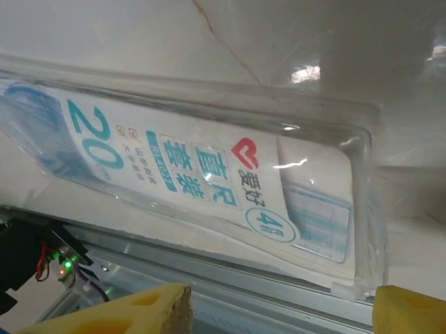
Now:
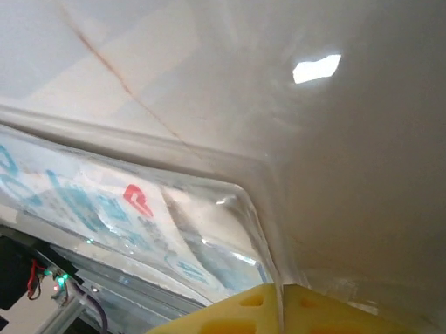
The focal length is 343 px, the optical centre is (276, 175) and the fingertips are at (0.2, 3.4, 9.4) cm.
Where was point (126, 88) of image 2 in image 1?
[211, 29]
